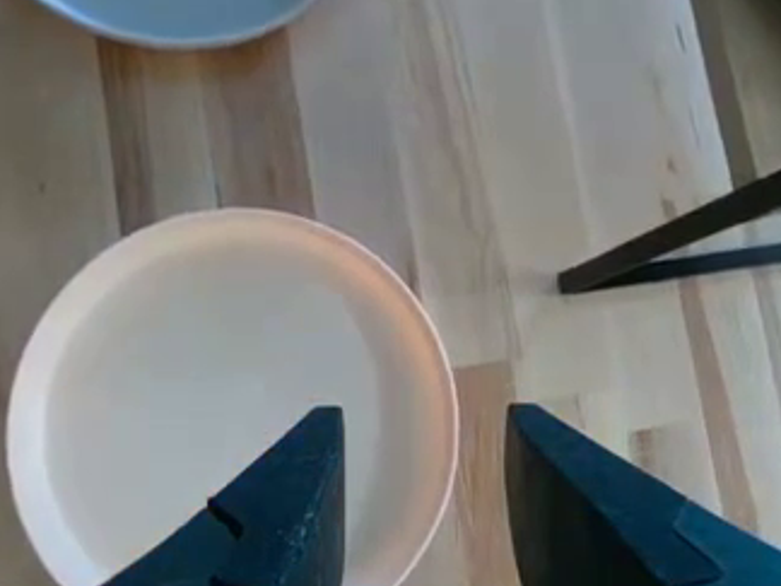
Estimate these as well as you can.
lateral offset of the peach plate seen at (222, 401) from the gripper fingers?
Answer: Probably 7.0 centimetres to the left.
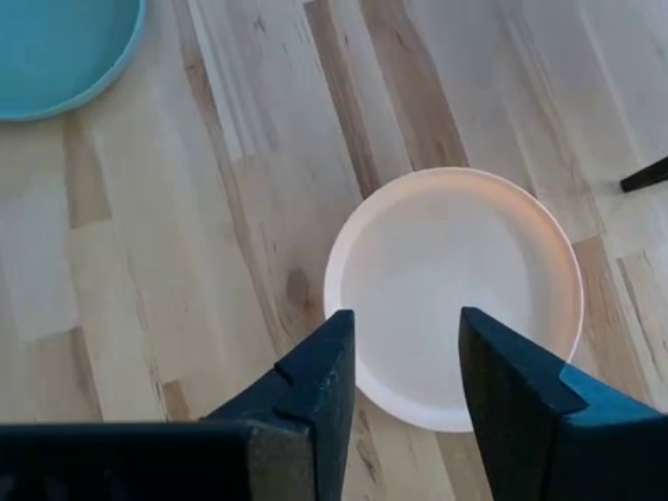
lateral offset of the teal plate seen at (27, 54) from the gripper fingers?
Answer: Probably 27.2 centimetres to the left.
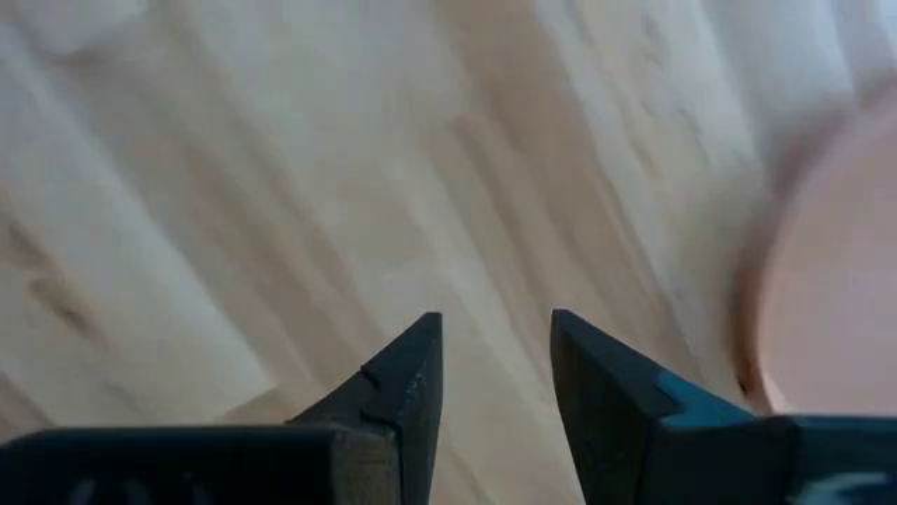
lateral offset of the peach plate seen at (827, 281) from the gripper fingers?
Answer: Probably 15.4 centimetres to the right.
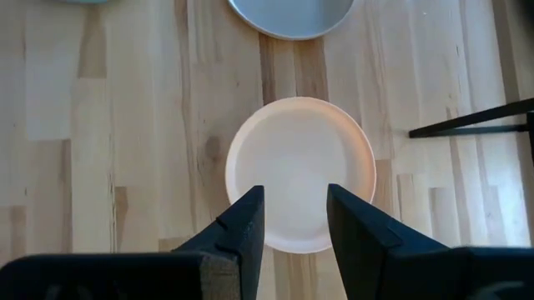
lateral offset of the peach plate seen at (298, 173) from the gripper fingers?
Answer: Probably 2.2 centimetres to the right.
